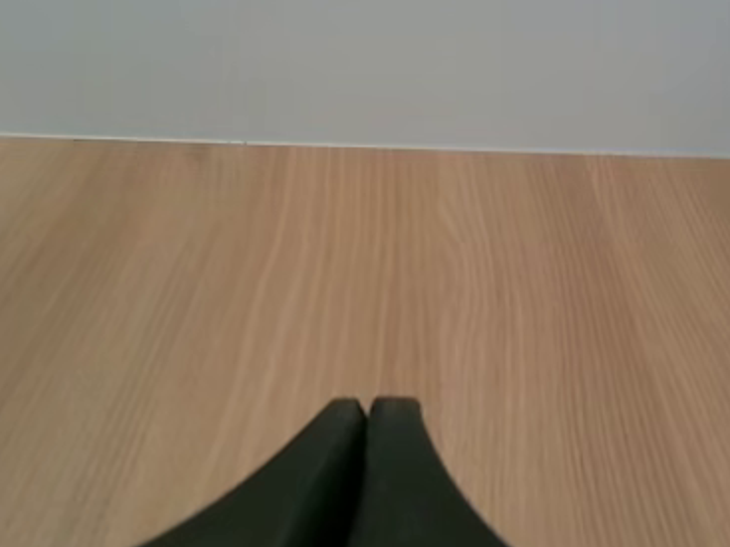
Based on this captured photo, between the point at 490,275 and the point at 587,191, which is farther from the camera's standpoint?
the point at 587,191

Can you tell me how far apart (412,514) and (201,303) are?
0.263 m

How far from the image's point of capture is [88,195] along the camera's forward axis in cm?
39.8

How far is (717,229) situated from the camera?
365 millimetres

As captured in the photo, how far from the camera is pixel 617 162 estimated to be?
41.5 centimetres

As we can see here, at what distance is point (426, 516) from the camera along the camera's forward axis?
0.080 m

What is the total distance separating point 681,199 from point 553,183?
67 millimetres

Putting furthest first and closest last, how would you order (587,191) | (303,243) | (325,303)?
(587,191)
(303,243)
(325,303)

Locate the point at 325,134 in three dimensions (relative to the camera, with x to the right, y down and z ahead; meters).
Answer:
(-0.021, -0.077, 0.427)

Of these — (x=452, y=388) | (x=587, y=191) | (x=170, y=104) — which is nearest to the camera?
(x=452, y=388)

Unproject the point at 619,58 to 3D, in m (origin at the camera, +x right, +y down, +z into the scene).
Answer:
(0.133, -0.112, 0.384)

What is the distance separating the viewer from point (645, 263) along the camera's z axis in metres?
0.346

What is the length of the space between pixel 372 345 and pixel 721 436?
135 mm

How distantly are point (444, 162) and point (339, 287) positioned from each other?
117mm

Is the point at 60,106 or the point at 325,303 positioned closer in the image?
the point at 325,303

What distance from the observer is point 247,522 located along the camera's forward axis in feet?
0.254

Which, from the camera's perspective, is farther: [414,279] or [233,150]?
[233,150]

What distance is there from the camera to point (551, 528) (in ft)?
0.801

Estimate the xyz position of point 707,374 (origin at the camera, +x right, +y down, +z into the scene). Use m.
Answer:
(0.134, 0.040, 0.291)

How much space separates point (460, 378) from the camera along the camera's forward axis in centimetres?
29.5

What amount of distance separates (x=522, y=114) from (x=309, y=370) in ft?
0.640

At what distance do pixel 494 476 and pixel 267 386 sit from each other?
0.090 m

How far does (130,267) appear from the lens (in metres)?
0.352
